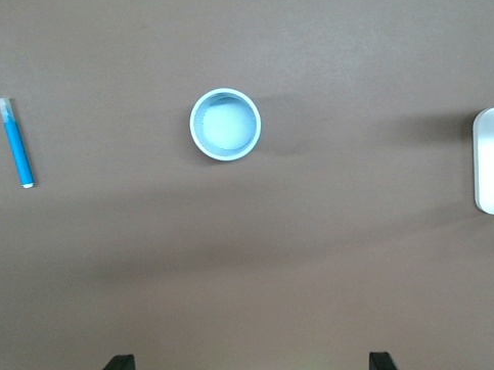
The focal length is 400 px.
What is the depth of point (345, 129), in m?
0.607
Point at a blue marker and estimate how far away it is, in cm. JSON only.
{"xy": [5, 106], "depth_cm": 57.1}
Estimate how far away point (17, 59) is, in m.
0.560
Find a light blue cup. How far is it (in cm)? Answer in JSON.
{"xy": [226, 120], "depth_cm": 58.9}
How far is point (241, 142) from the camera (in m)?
0.600
